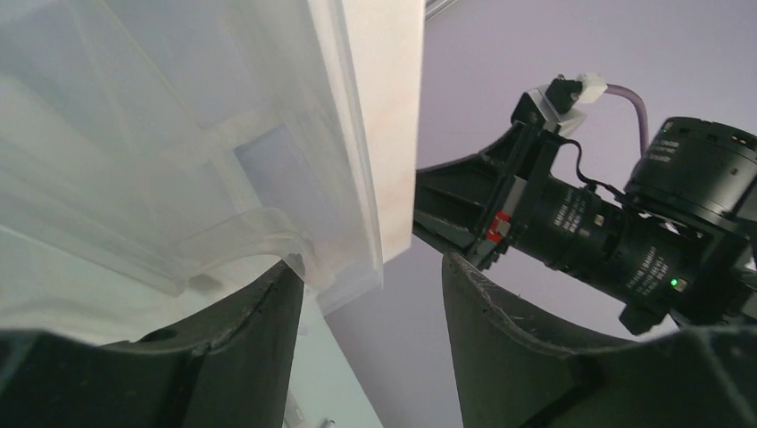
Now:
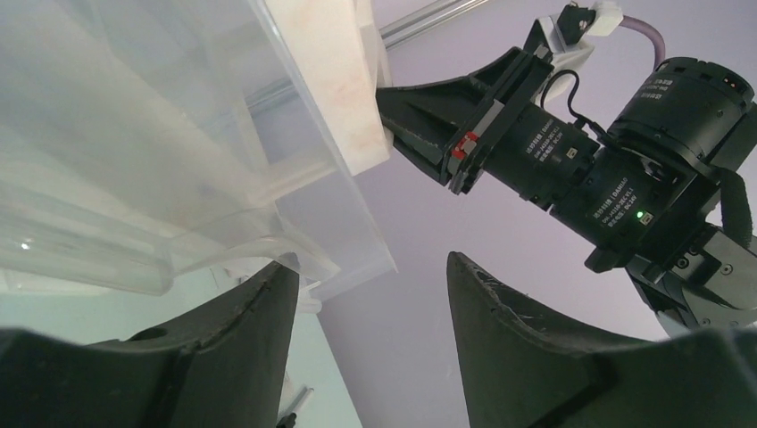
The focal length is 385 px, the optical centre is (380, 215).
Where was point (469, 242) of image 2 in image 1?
hidden
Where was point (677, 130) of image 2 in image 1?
moved
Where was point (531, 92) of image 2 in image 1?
moved
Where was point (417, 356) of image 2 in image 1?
[442, 369]
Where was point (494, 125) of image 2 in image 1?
moved
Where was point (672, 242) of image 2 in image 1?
moved
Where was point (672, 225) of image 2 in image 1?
moved
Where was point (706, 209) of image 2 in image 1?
moved
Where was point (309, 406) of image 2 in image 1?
out of view
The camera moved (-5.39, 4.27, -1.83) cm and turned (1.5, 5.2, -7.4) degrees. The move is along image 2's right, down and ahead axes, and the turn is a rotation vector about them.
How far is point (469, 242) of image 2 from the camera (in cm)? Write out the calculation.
In image 1: hidden, so can't triangulate
Depth ~ 67.7 cm
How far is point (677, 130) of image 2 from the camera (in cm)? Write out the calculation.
In image 1: it moved, so can't triangulate
Depth ~ 21.7 cm
